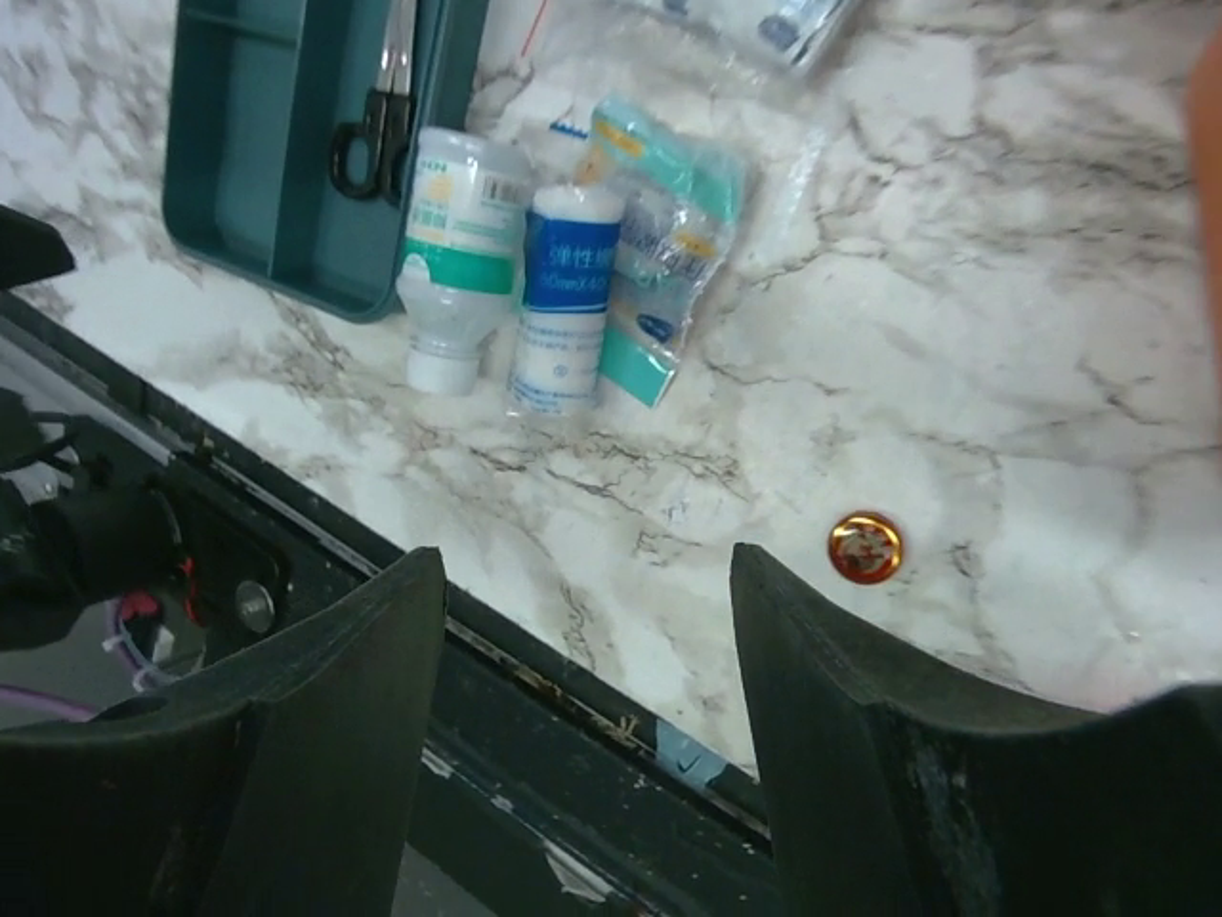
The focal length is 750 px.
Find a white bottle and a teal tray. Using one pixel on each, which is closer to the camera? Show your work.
White bottle: at (461, 277), depth ≈ 28.3 cm
Teal tray: at (270, 71), depth ≈ 35.7 cm
Depths: 28.3 < 35.7
Closer to the camera: white bottle
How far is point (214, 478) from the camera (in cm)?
43.3
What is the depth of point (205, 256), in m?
0.36
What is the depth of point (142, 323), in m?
0.43
